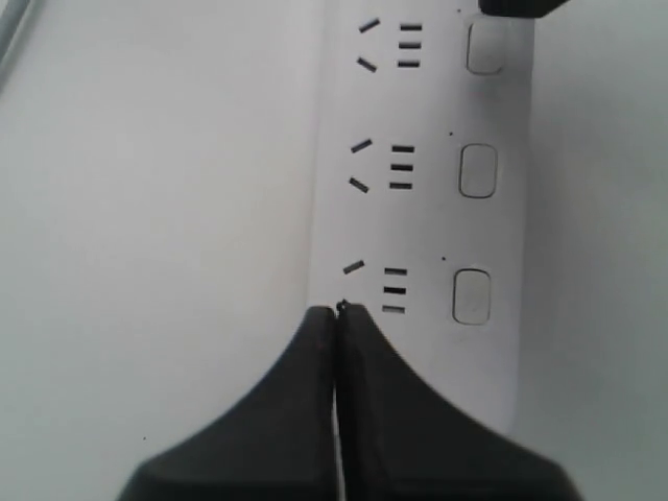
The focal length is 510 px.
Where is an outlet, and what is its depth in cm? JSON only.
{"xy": [421, 162], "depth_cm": 17.8}
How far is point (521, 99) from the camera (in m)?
0.17
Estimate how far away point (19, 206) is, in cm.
22.9
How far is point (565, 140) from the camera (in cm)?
19.3
